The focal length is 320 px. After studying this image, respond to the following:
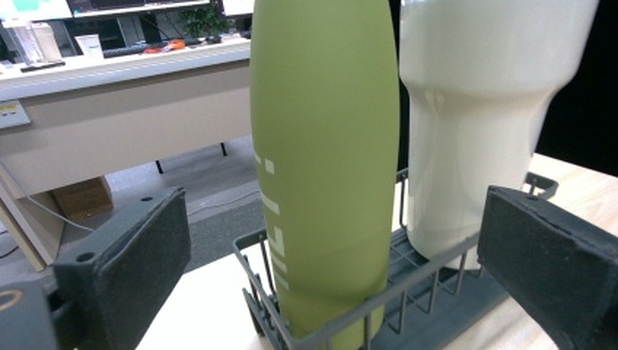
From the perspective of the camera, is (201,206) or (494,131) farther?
(201,206)

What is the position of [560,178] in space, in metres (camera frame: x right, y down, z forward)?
(0.340, 0.005, 0.424)

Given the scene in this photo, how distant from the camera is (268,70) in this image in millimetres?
120

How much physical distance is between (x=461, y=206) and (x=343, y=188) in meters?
0.121

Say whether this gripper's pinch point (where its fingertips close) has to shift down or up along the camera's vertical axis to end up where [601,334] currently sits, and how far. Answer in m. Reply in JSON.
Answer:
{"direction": "down", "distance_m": 0.023}

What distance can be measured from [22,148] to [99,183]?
491 mm

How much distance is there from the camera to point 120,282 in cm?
6.3

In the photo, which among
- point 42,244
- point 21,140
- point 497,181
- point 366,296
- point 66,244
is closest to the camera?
point 366,296

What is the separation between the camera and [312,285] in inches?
6.32

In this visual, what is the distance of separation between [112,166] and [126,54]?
47.5 cm

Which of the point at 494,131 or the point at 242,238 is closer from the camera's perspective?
the point at 494,131

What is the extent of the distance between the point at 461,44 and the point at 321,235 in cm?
12.3

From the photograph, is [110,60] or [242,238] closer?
[242,238]

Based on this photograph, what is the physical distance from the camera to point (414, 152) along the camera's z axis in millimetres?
228

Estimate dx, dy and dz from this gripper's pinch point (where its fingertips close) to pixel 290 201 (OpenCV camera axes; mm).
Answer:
(-18, 4, 28)

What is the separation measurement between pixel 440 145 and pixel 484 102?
3.7 cm

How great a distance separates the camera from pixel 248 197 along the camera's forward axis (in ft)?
5.459

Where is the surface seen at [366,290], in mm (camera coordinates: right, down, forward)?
(30, 61, 166)

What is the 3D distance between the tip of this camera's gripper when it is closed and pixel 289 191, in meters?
0.031

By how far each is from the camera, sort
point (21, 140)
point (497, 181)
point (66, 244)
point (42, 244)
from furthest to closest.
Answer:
point (66, 244), point (42, 244), point (21, 140), point (497, 181)

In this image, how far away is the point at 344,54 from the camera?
4.37 inches

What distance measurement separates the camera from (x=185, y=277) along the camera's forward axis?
1.088 feet

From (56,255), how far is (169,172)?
0.765m

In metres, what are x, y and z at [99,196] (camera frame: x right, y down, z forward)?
(-1.087, 0.109, 1.634)

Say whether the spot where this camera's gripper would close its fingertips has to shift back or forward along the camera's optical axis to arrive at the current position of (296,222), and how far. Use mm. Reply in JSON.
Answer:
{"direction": "forward", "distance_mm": 32}

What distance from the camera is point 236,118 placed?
1.489m

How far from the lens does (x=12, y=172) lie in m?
1.154
